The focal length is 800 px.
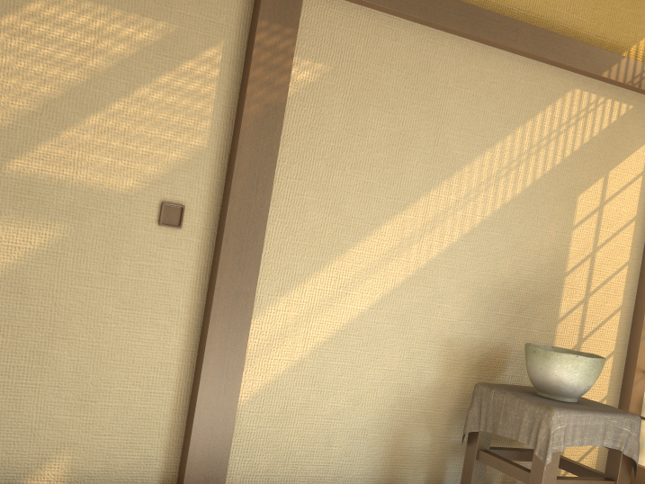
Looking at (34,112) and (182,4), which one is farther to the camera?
(182,4)

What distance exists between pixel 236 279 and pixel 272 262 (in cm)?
22

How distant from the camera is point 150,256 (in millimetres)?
3259

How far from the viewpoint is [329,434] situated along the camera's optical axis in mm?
3696

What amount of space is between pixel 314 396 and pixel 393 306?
572 mm

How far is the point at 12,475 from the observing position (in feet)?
10.0

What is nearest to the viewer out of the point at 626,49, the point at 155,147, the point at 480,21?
the point at 155,147

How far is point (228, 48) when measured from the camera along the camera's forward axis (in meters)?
3.36

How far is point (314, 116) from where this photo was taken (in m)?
3.56

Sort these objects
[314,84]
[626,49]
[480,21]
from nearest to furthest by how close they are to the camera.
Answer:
[314,84]
[480,21]
[626,49]

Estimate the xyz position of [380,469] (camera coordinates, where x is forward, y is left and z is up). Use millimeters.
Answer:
(3839, -279, -1089)

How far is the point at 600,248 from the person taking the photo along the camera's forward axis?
4.40 meters

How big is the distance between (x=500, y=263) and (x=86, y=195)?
2.09m

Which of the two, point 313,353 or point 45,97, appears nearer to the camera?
point 45,97

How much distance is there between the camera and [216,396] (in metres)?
3.35

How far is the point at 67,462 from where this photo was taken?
3149 mm

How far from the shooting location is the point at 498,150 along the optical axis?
4.05m

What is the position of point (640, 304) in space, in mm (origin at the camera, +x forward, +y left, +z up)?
(4508, -1750, -345)

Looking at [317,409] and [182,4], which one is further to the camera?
[317,409]

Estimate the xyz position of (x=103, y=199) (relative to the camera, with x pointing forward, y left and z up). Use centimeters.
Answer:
(315, 88, 17)

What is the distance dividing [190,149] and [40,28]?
747 mm

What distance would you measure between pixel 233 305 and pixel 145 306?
0.37 meters

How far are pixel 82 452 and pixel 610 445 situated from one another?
2270 mm
